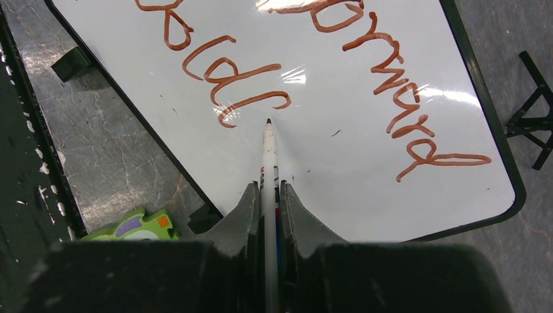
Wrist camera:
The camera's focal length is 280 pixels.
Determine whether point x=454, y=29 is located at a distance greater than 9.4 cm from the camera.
Yes
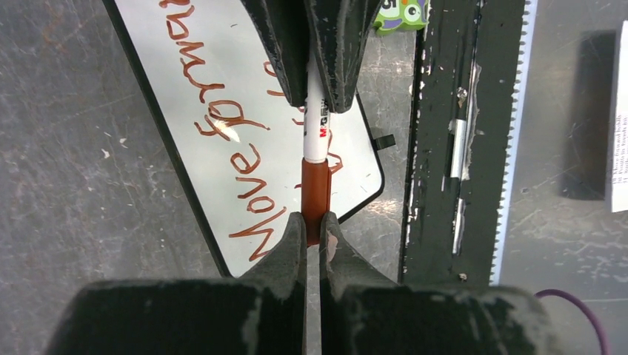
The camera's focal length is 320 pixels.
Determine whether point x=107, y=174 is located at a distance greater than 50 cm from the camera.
No
